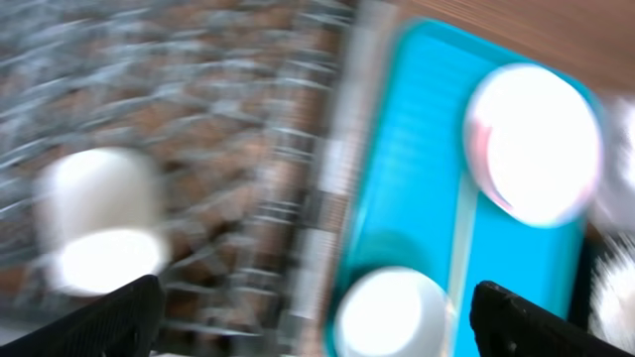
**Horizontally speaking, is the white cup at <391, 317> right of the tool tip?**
Yes.

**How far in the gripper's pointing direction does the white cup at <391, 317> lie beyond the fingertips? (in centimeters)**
18.3 cm.

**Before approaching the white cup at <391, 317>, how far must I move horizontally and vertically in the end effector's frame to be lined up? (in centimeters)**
Right: 8.2 cm and down: 22.4 cm.

